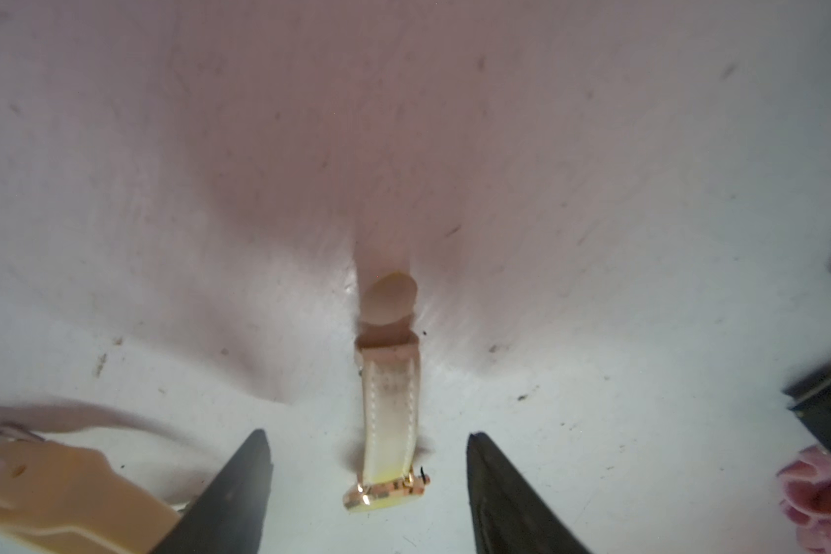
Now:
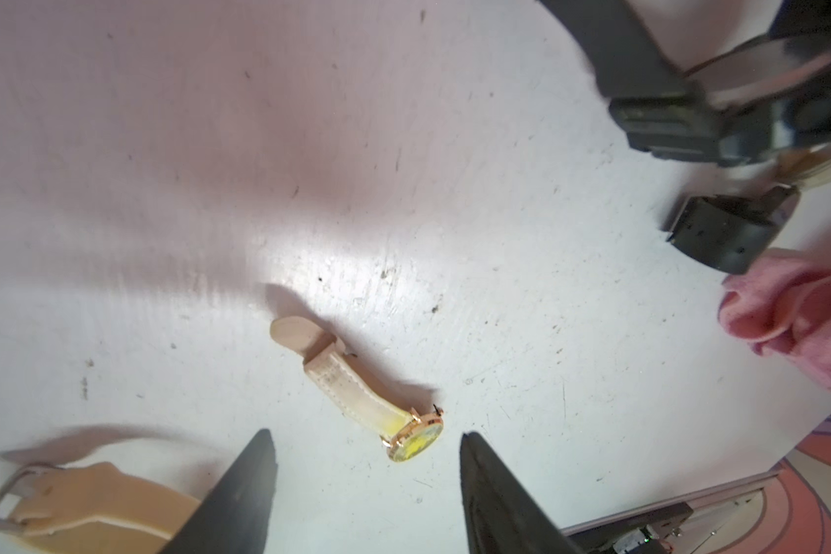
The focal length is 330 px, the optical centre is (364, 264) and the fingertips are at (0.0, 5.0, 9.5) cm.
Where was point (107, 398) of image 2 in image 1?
[123, 383]
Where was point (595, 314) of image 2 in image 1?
[666, 446]
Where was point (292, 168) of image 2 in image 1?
[467, 201]
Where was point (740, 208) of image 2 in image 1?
out of view
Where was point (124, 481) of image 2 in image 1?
[113, 485]
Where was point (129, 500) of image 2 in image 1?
[113, 512]
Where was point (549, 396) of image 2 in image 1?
[573, 502]
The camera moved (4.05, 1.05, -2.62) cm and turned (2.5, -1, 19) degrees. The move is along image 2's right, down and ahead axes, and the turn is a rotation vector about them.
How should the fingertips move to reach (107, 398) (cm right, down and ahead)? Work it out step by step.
Same point in image 1: (123, 383)
Lens distortion: small
Without the rotation = (123, 383) rotated by (-2.5, 1, -19) degrees = (181, 470)
Parallax in x = 181 - 107 = 74 px
Pixels from centre = 181 - 364 = -183 px
Depth = (focal length * move right - pixels from centre * move ahead) / parallax = (330 * 4.05 - (-183) * (-2.62)) / 74 = (1336.5 - 479.46) / 74 = 857.04 / 74 = 11.6 cm
Right of the camera ~ -9.1 cm
Down from the camera ~ 4.4 cm
From the fingertips = (right, down, depth) - fingertips = (-9.1, 4.4, 11.6) - (0.0, 5.0, 9.5) = (-9.1, -0.6, 2.1) cm
Between the fingers? no
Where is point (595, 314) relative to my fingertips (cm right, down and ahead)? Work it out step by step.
Same point in image 1: (666, 446)
Lens distortion: small
Without the rotation = (666, 446) rotated by (-2.5, 1, -19) degrees = (730, 354)
Parallax in x = 730 - 595 = 135 px
Pixels from centre = 730 - 364 = 366 px
Depth = (focal length * move right - pixels from centre * move ahead) / parallax = (330 * 4.05 - 366 * (-2.62)) / 135 = (1336.5 - (-958.92)) / 135 = 2295.42 / 135 = 17.0 cm
Right of the camera ~ 11.9 cm
Down from the camera ~ 2.4 cm
From the fingertips = (right, down, depth) - fingertips = (11.9, 2.4, 17.0) - (0.0, 5.0, 9.5) = (11.9, -2.6, 7.5) cm
Between the fingers? no
